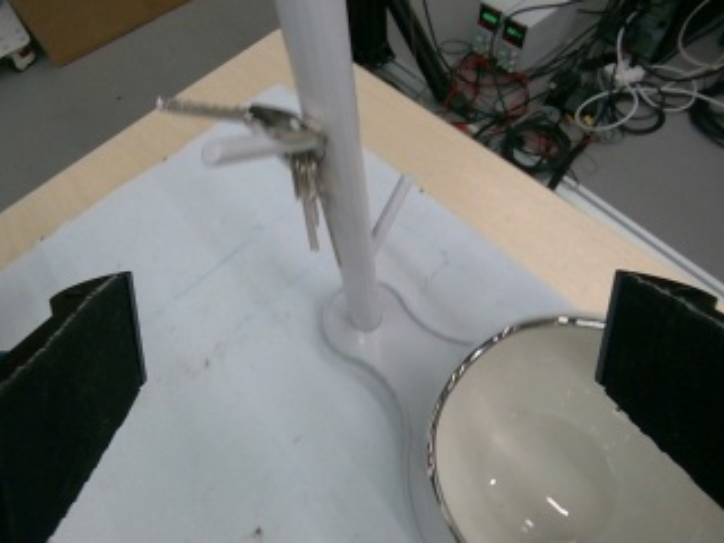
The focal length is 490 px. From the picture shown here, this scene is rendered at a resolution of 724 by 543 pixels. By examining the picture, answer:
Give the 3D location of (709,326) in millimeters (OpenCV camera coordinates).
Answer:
(50, 8, 76)

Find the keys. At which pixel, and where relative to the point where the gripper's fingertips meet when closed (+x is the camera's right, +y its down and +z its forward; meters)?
(302, 157), offset (-0.021, -0.049, 0.069)

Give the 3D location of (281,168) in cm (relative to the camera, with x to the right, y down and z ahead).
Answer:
(-7.0, -8.9, 42.2)

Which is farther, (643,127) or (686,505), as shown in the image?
(643,127)

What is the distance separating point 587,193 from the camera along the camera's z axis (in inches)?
45.75

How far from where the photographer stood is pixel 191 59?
1.508m

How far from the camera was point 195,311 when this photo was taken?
1.185ft

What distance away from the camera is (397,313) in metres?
0.335

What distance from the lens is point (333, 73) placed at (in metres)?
0.151

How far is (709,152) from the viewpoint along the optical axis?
120.0 cm

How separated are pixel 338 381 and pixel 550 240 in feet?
0.630

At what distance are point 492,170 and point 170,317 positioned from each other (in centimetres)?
28.7

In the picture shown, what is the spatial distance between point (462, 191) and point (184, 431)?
0.283 m

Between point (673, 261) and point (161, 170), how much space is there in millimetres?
1044

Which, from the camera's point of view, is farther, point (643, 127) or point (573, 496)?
point (643, 127)

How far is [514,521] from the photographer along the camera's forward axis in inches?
10.69

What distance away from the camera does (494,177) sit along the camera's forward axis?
0.422 m

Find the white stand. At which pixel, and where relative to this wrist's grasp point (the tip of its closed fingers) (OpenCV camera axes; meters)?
(335, 170), offset (-0.009, -0.045, 0.077)

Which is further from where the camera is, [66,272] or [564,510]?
[66,272]
